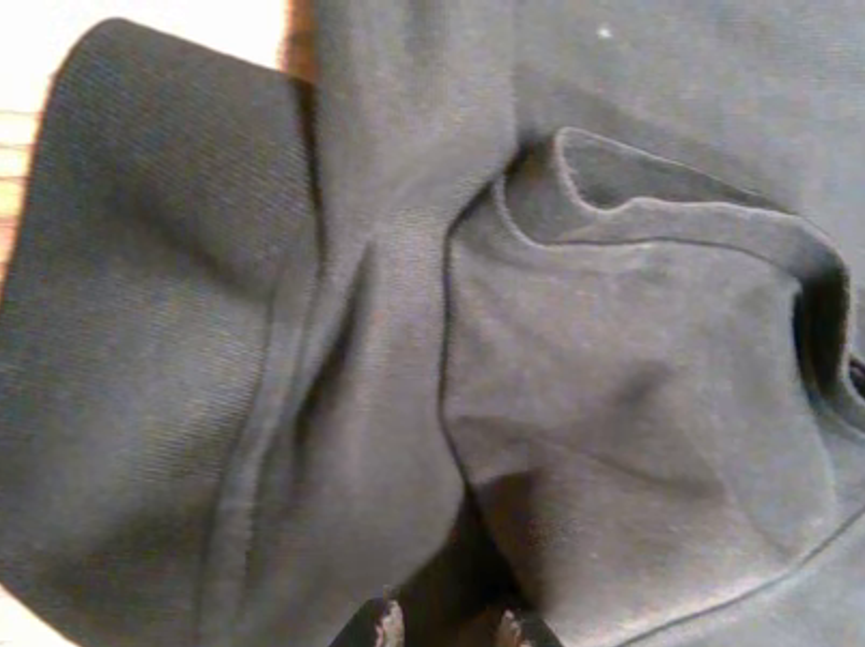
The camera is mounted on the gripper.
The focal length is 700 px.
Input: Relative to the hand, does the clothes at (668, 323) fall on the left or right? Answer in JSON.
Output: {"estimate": "right"}
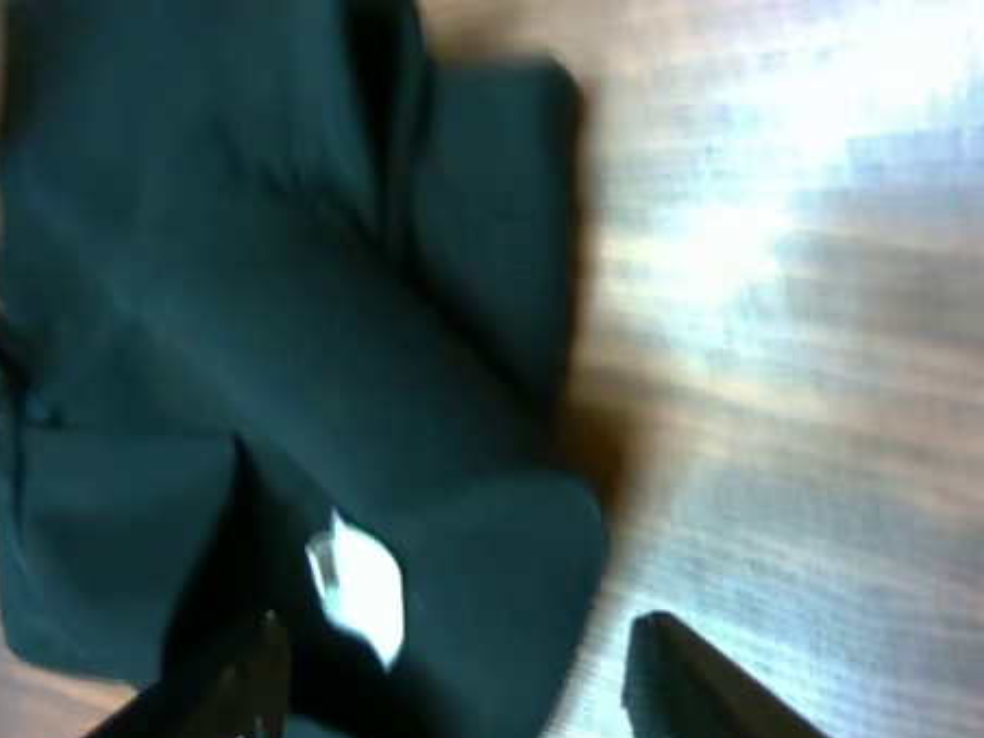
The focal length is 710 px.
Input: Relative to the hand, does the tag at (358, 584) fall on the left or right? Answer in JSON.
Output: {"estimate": "left"}
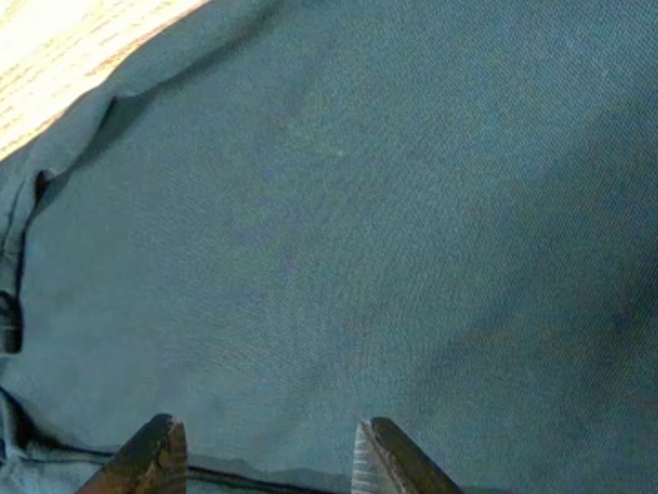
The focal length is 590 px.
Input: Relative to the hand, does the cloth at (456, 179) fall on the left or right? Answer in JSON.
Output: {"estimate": "right"}
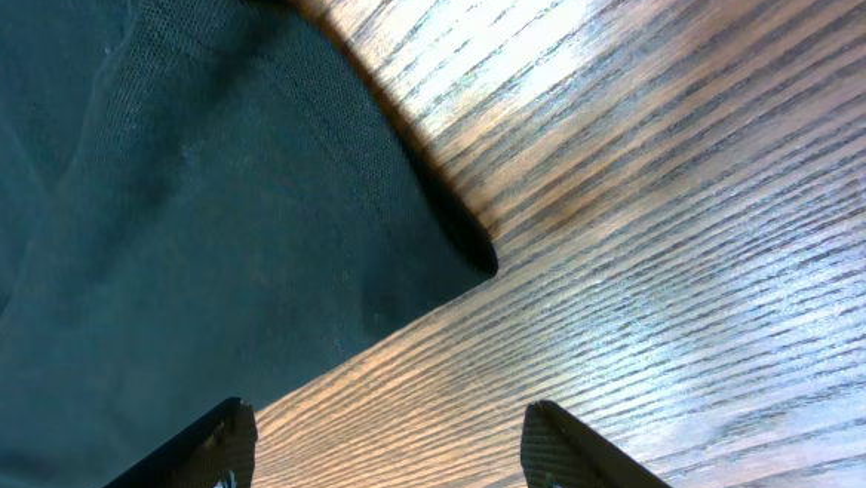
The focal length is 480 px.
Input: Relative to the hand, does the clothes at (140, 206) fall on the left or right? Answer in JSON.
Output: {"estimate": "left"}
